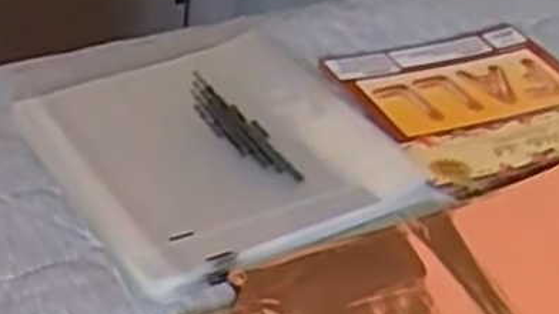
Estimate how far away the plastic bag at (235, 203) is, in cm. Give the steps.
Opposite edges: (13, 107), (442, 198)
Real span ≈ 29.4 cm
Span in pixels = √((442 - 13)² + (198 - 107)²) = 439 px
Focal length ≈ 930 px
Depth = focal length × real span / span in pixels = 930 × 29.4 / 439 = 62.3 cm
